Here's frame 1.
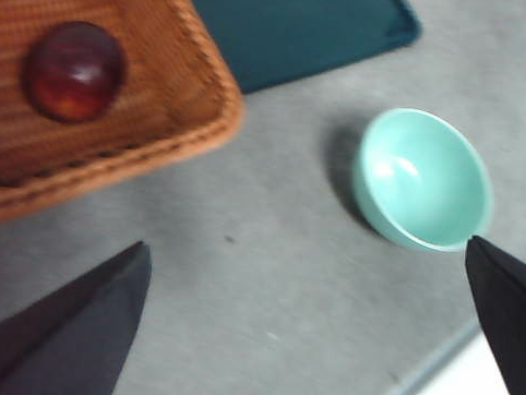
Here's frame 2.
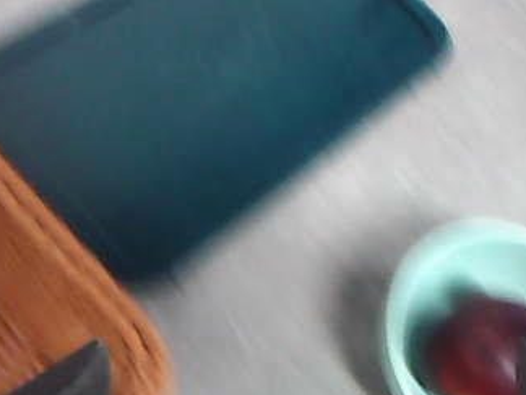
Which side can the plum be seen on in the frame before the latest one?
Left
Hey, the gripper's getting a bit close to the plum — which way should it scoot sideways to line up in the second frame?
Right
